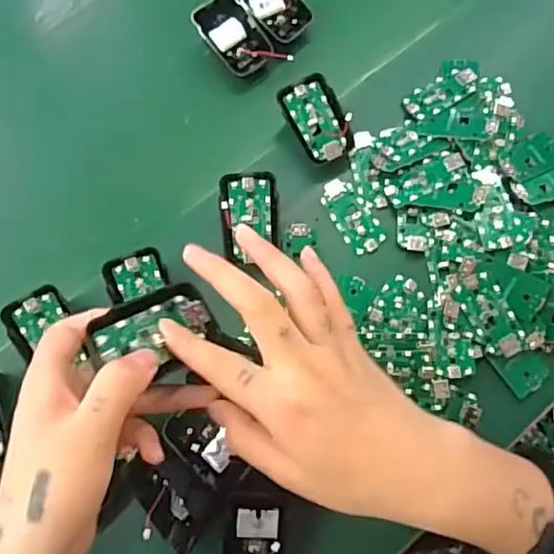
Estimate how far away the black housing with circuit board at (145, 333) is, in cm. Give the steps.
Endpoints: (92, 364), (207, 306)
True size: about 7.1 cm
Size in pixels = sqrt((207 - 92)^2 + (364 - 306)^2) = 129 px
Focal length: about 580 px
Depth = focal length * true size / size in pixels = 580 * 7.1 / 129 = 31.9 cm
